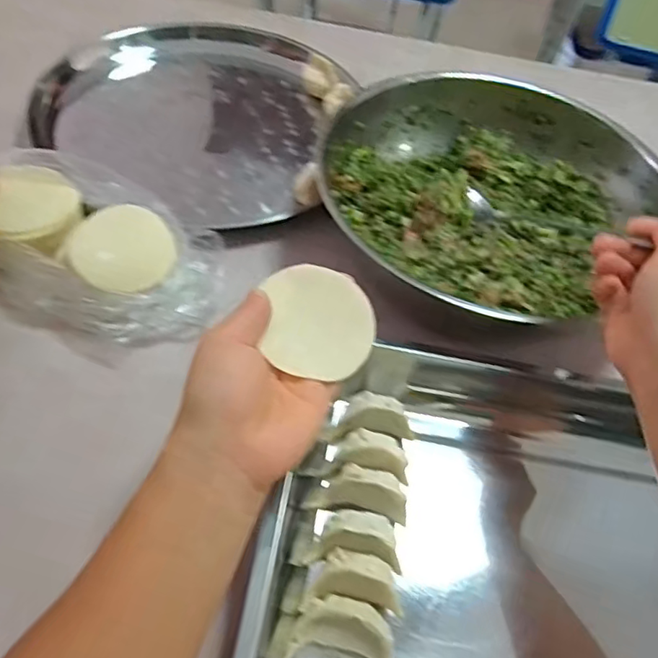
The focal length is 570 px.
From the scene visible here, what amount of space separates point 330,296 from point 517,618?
331 mm

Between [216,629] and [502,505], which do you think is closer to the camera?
[216,629]

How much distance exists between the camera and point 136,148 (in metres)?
0.581

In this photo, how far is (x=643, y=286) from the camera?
318mm

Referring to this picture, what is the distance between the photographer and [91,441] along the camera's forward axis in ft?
1.363

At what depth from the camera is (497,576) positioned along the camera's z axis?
0.508 metres

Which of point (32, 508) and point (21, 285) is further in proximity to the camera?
point (21, 285)

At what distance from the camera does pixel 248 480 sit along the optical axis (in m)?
0.279

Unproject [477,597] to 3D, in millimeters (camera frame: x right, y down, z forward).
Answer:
(129, 236, 500)

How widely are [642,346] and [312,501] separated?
21.3 cm

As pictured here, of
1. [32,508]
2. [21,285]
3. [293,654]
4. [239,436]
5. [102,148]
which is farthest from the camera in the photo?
[102,148]

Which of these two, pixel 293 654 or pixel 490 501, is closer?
pixel 293 654

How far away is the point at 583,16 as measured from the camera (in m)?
1.405

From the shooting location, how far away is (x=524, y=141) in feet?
1.995

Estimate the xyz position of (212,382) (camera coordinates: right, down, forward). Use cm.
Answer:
(-5.8, 2.7, 28.4)

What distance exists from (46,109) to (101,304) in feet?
0.890

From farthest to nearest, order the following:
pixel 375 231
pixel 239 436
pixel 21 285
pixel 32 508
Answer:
1. pixel 375 231
2. pixel 21 285
3. pixel 32 508
4. pixel 239 436

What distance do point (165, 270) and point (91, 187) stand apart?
122 millimetres

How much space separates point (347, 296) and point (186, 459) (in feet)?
0.474

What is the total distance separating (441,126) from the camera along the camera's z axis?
1.999 feet

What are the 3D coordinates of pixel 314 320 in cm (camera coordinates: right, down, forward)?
(-0.9, -0.5, 34.9)

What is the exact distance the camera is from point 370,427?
0.404 m

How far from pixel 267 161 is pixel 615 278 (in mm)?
382
